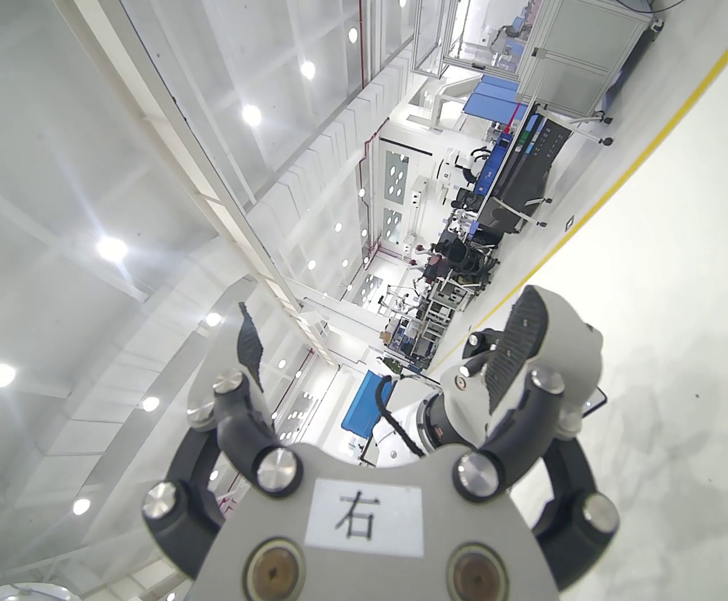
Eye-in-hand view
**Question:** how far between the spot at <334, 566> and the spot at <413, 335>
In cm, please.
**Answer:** About 616.2 cm.

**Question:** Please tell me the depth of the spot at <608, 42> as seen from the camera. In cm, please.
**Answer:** About 196.2 cm.

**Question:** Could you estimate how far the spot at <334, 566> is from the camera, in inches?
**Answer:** About 2.0 in.

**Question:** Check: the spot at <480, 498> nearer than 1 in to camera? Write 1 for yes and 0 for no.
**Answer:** 0

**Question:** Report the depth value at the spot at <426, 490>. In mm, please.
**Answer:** About 64 mm.

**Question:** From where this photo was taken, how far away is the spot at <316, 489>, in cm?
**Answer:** About 6.5 cm.

